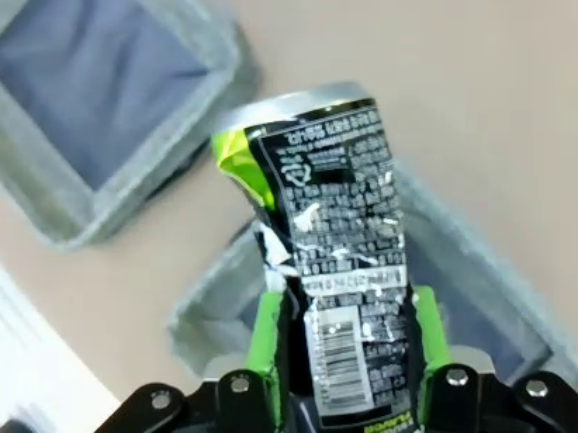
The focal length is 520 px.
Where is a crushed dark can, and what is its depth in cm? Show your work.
Pixel: (310, 156)
Edges: (268, 288), (403, 256)
Size in pixels = √((403 - 268)² + (288 - 256)²) = 139 px
Real size ≈ 3.8 cm
Distance from the camera = focal length × real size / size in pixels = 520 × 3.8 / 139 = 14.2 cm
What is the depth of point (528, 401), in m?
0.093
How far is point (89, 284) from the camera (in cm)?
44.7
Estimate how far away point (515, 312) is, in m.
0.416
